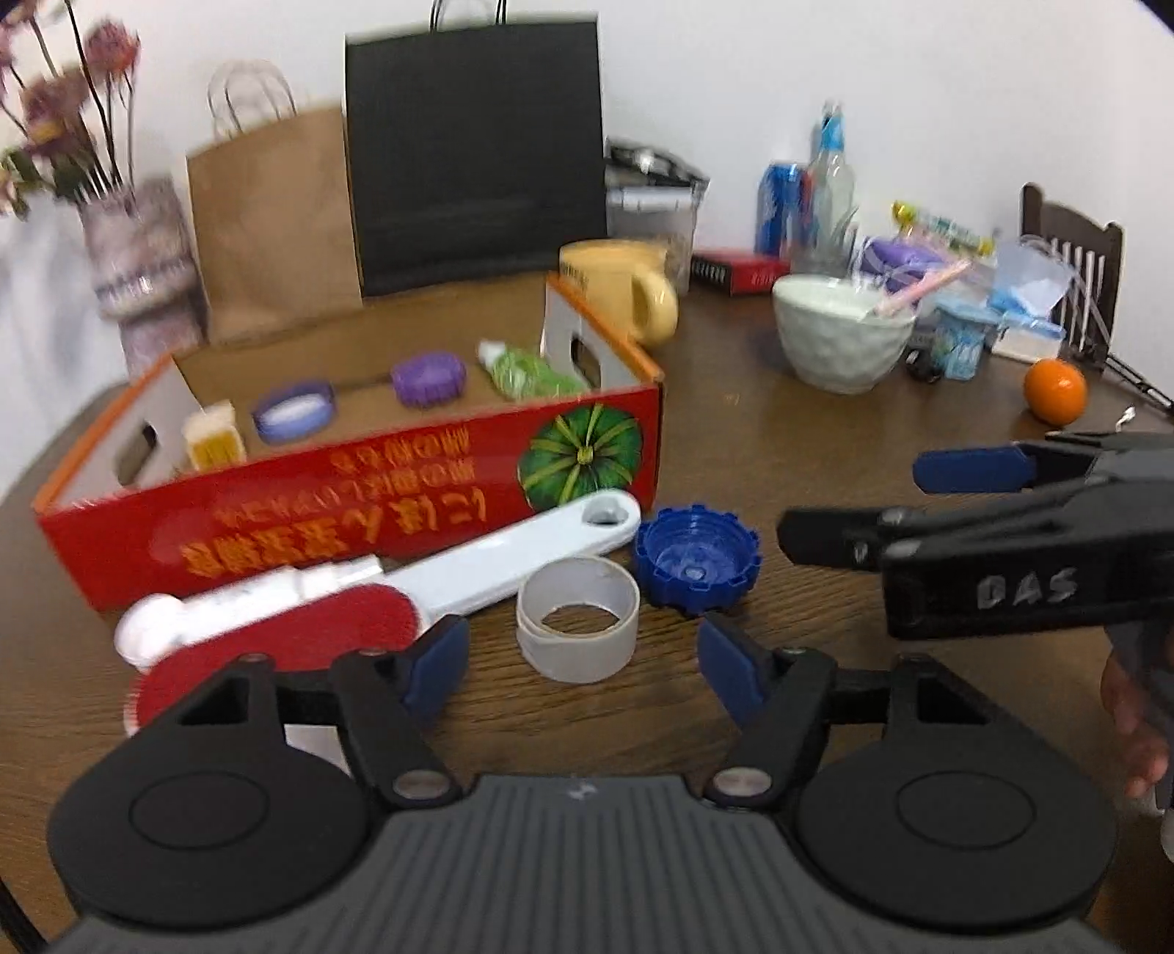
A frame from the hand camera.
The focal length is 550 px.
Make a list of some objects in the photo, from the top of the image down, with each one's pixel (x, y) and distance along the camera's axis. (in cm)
- black paper bag: [477, 153]; 44.8 cm
- red cardboard box: [734, 272]; 58.1 cm
- yellow mug: [626, 283]; 42.6 cm
- white bowl: [825, 333]; 35.3 cm
- green tube: [518, 374]; 34.8 cm
- purple tape roll: [298, 411]; 36.1 cm
- red cardboard box: [120, 512]; 18.3 cm
- blue plastic cap: [695, 560]; 22.6 cm
- white plastic handle: [484, 572]; 21.2 cm
- white plastic ring: [599, 582]; 21.6 cm
- red and white brush: [306, 637]; 17.4 cm

